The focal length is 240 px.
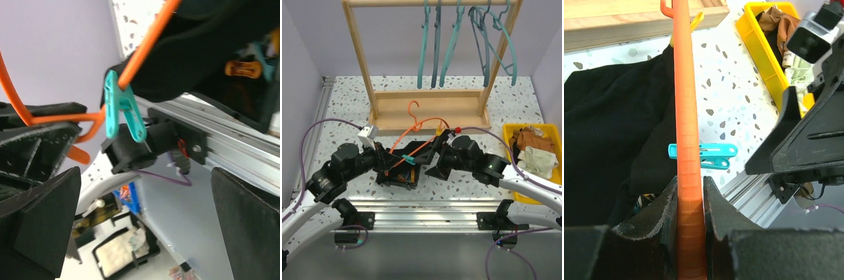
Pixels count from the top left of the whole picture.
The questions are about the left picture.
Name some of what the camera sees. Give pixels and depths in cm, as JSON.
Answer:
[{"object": "orange bar", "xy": [149, 39], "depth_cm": 14.0}, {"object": "teal clip", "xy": [121, 107], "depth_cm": 17.2}]

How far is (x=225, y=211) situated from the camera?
124mm

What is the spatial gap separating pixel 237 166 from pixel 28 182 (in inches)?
11.80

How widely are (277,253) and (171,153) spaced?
1.589 ft

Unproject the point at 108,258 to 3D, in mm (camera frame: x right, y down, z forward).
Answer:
(-321, 1210, 2437)

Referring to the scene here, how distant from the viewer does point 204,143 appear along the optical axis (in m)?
0.426

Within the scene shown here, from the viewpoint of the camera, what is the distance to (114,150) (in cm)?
44.8

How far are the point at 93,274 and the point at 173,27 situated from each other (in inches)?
108.29

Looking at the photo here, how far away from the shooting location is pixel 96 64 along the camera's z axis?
2.225ft

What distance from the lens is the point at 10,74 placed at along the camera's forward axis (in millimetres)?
591

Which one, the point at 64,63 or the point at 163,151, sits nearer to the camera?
the point at 163,151

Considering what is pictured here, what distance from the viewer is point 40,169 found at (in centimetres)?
22.3

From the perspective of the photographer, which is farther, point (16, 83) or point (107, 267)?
point (107, 267)

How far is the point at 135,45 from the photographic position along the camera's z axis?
0.538 metres

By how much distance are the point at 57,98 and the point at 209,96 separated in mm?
500

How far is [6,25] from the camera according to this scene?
55.6 cm

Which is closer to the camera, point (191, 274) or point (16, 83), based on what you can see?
point (16, 83)

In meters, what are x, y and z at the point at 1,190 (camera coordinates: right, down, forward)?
(-0.147, 0.053, 0.257)
